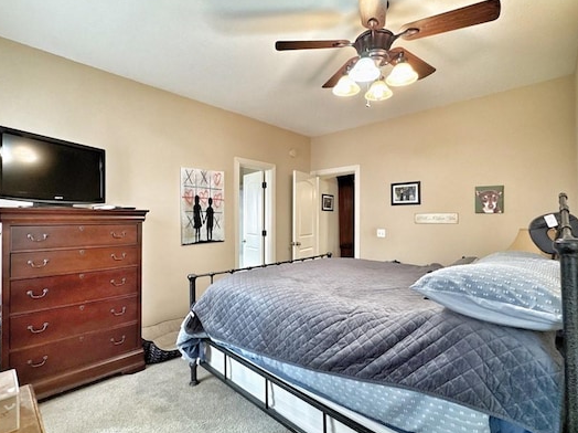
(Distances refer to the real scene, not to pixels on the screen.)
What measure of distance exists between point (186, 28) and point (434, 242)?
349cm

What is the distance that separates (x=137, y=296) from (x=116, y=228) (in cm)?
62

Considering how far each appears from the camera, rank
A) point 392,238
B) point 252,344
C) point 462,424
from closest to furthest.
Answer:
1. point 462,424
2. point 252,344
3. point 392,238

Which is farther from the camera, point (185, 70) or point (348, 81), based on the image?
point (185, 70)

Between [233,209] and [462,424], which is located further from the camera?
[233,209]

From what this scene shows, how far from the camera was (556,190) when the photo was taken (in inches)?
123

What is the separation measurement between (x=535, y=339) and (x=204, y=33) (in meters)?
2.55

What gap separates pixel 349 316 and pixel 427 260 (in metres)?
2.86

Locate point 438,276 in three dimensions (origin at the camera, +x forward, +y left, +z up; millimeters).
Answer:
(1195, -571, -232)

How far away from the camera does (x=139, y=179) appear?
297cm

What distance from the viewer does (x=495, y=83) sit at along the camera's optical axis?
3.17m

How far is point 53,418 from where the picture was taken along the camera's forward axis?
5.98 ft

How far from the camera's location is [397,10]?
2.01 m

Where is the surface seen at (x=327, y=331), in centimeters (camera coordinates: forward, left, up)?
(142, -17, -54)

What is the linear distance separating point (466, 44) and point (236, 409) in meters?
3.20

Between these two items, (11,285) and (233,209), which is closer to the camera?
(11,285)

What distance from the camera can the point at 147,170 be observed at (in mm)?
3028

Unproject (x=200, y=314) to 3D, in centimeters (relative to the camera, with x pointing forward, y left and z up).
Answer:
(203, 63, -68)

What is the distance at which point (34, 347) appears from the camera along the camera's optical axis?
1919mm

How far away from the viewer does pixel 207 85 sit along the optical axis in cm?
304

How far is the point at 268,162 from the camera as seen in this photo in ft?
14.4

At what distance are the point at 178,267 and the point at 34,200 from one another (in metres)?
1.57

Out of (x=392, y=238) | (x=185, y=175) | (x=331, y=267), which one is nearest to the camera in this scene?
(x=331, y=267)
